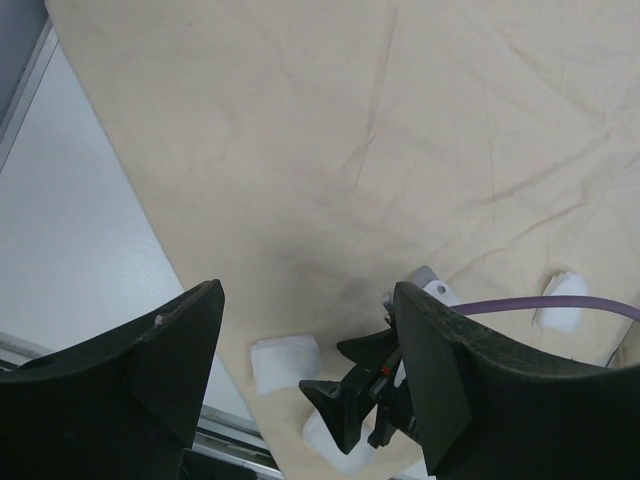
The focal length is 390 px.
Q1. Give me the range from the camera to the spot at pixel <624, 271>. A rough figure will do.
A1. ~0.47 metres

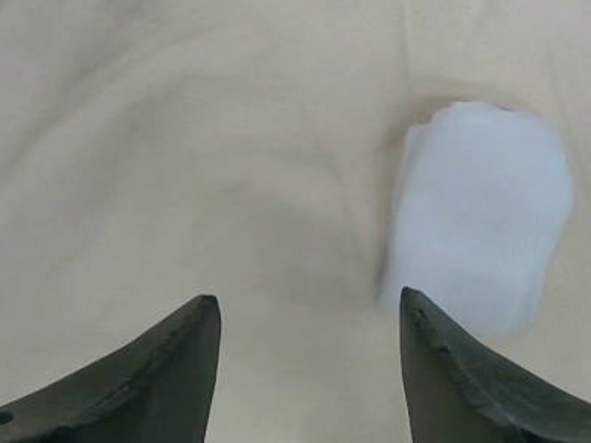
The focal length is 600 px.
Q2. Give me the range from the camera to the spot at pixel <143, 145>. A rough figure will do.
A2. ~0.20 metres

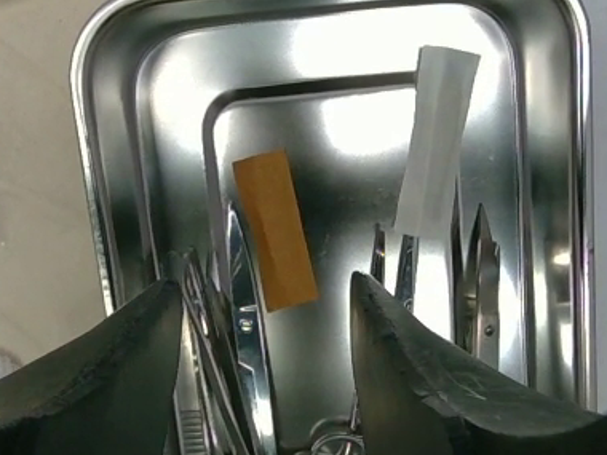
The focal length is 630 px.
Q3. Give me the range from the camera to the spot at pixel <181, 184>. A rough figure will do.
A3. ~0.24 metres

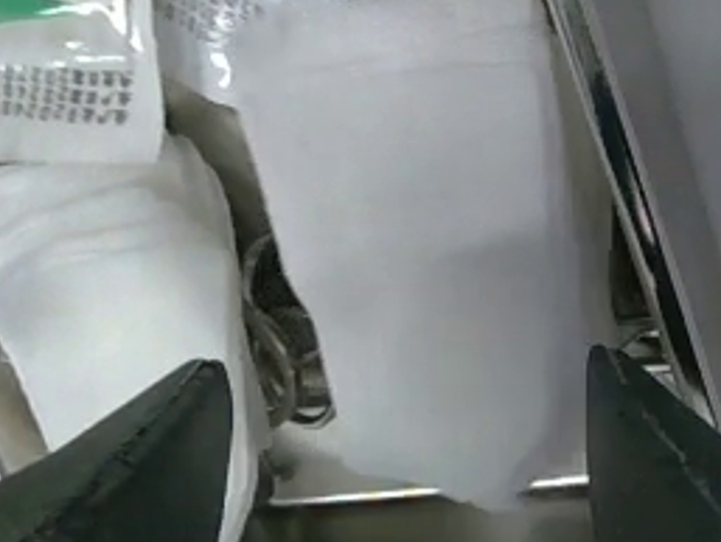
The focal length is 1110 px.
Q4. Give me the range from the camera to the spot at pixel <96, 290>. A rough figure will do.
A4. ~0.21 metres

